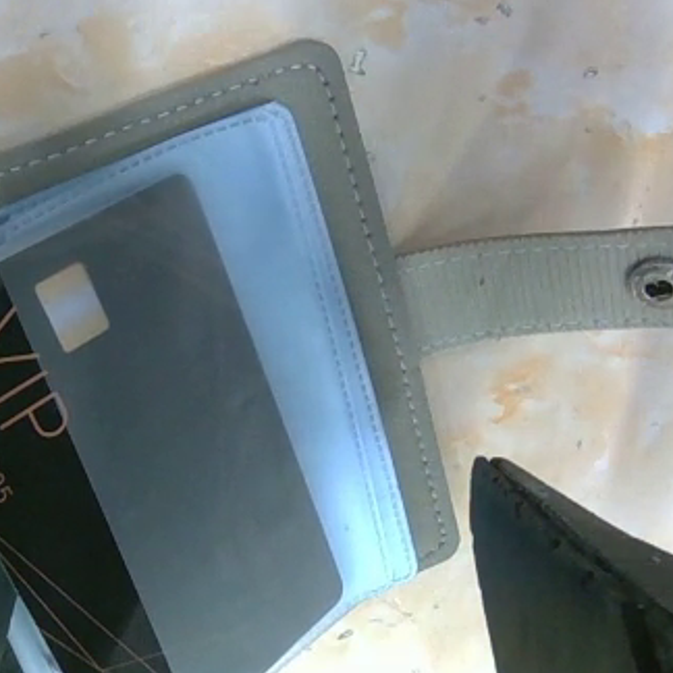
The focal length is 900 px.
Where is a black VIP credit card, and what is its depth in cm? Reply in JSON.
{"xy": [75, 364], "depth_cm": 13.3}
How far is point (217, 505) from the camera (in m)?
0.151
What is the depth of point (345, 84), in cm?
15.0
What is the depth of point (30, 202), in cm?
13.5
